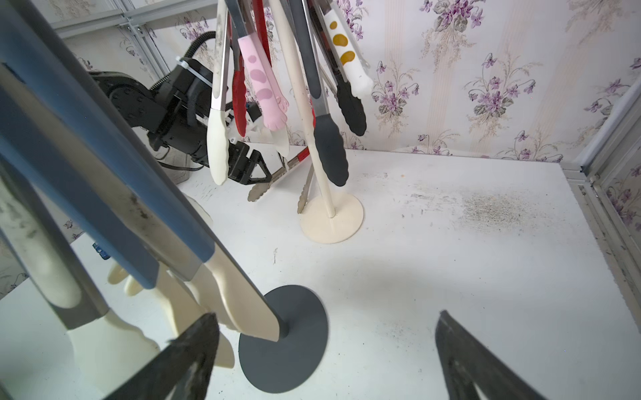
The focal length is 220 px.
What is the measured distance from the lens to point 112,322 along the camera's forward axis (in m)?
0.13

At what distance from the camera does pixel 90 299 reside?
122 millimetres

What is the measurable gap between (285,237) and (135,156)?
1.269 feet

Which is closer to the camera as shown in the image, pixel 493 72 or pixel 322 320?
pixel 322 320

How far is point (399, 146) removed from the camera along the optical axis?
25.78 inches

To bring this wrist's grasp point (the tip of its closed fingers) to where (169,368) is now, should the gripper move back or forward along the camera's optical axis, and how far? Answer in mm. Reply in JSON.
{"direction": "back", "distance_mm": 26}

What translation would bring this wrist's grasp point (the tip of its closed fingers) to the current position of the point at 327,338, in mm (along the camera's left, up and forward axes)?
(-6, -141, 236)

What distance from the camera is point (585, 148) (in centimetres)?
48.8

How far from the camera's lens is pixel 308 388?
297mm

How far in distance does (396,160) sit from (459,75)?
0.713ft

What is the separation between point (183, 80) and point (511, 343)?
562mm

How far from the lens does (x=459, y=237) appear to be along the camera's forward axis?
40.6cm

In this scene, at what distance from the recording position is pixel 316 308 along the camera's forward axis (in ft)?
1.18

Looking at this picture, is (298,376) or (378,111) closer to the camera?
(298,376)

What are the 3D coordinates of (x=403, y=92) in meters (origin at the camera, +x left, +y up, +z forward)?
(-0.204, 0.251, 0.567)

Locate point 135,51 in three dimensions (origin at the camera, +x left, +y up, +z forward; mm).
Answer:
(596, 437, 713)

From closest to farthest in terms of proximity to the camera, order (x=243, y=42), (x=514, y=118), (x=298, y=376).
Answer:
(x=243, y=42) → (x=298, y=376) → (x=514, y=118)

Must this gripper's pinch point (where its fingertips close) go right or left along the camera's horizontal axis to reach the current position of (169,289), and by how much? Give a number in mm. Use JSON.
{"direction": "left", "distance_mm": 92}

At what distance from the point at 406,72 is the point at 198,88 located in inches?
17.94

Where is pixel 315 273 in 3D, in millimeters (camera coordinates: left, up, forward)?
(12, -126, 407)

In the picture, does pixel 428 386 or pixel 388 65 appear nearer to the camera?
pixel 428 386

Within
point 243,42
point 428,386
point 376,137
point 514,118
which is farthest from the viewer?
point 376,137

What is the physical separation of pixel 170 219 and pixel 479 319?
1.276 feet

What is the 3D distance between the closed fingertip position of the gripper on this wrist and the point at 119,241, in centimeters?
10.8

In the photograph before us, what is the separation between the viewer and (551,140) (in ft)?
1.66

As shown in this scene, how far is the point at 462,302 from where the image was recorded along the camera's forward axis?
0.33 meters

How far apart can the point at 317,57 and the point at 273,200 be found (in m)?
0.37
